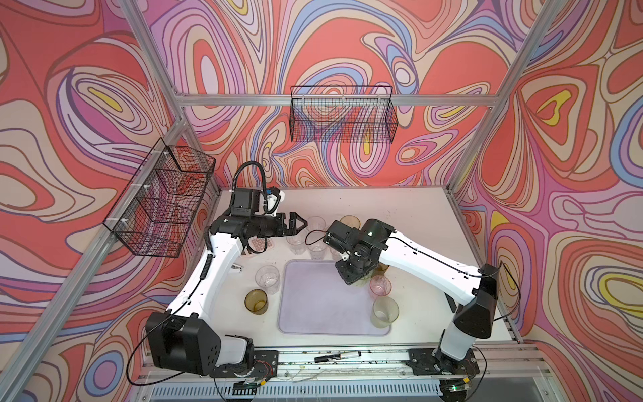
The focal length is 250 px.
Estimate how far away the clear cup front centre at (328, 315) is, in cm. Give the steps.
Edges: (319, 306), (338, 324)
True size ≈ 8.6 cm
Size in the image = √((338 − 319)² + (324 − 306)²) = 26 px
Depth = focal length × true size / size in the image = 250 × 8.6 / 26 = 82.7 cm
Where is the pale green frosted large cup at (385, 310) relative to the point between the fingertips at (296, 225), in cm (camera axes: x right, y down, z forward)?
29.8, 29.4, 5.2
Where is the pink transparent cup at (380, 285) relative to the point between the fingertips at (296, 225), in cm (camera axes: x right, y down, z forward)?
29.6, 22.4, 10.6
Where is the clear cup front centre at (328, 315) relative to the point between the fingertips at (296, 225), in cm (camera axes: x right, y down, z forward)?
10.4, 31.3, 5.6
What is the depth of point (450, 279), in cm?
45.1
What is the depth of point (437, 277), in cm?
46.5
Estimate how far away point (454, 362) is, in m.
0.637
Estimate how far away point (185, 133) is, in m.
0.991
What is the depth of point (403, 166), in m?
1.186
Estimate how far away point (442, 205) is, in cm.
118.8
